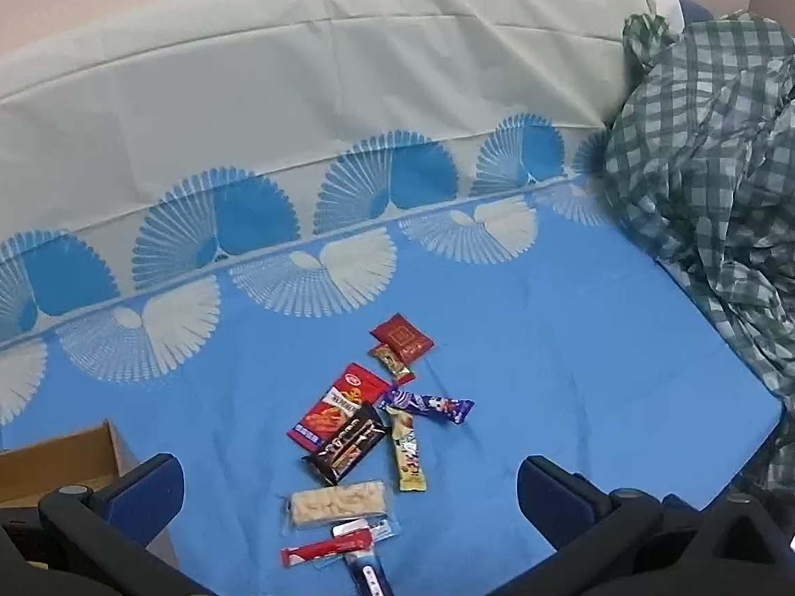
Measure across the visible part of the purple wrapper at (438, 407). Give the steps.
Real size: about 11.4 cm
Opposite edges: (384, 399), (469, 413)
Apparent size = sqrt((469 - 384)^2 + (413 - 399)^2) = 86 px
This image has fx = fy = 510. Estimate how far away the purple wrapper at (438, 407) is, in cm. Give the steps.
Depth = focal length * real size / apparent size = 510 * 11.4 / 86 = 67.6 cm
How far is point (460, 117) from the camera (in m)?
0.82
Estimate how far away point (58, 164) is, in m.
0.59
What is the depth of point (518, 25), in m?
0.76
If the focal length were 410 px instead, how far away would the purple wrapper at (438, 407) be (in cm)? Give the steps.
Depth = focal length * real size / apparent size = 410 * 11.4 / 86 = 54.3 cm
